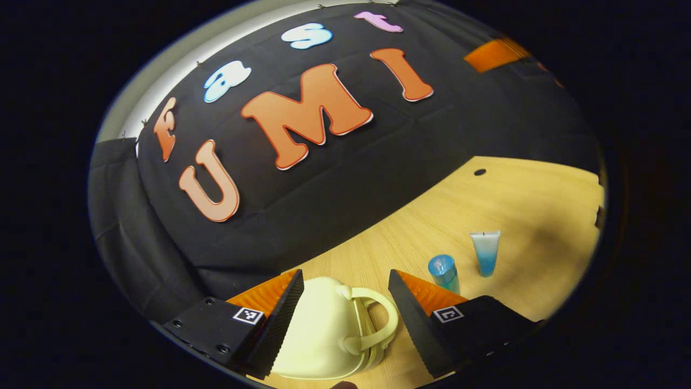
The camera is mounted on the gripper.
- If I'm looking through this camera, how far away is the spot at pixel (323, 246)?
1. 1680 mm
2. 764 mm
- 2.
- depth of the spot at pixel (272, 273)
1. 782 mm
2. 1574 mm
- 1.
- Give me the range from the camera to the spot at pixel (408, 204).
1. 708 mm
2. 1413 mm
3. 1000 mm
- 1.
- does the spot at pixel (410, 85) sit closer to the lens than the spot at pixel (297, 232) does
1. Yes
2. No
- 1.
